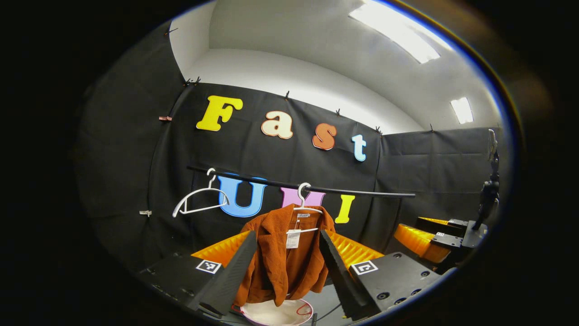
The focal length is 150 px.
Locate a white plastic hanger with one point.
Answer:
(304, 208)

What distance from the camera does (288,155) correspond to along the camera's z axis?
102.1cm

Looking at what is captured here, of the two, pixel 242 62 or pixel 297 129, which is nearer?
pixel 297 129

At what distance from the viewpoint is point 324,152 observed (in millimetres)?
1088

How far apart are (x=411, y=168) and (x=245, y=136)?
1.285m

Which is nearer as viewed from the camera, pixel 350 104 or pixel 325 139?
pixel 325 139

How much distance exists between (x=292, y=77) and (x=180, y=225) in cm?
244.0

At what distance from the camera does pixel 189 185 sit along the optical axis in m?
0.762

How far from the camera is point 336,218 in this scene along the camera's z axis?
0.969 meters

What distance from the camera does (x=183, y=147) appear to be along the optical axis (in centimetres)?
79.9

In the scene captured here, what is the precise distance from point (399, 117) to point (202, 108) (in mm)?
3008

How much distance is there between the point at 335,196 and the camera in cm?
98.4

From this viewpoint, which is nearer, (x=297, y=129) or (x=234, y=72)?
(x=297, y=129)

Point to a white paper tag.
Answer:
(293, 238)

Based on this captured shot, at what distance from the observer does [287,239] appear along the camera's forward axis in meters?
0.405

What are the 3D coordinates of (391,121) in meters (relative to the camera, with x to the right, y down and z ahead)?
(1.742, -0.856, 1.919)

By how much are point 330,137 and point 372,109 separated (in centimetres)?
142.3

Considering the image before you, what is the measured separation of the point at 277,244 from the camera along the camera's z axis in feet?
1.140

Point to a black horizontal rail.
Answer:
[312, 188]

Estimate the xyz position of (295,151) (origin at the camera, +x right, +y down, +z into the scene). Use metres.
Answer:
(0.044, -0.117, 1.043)
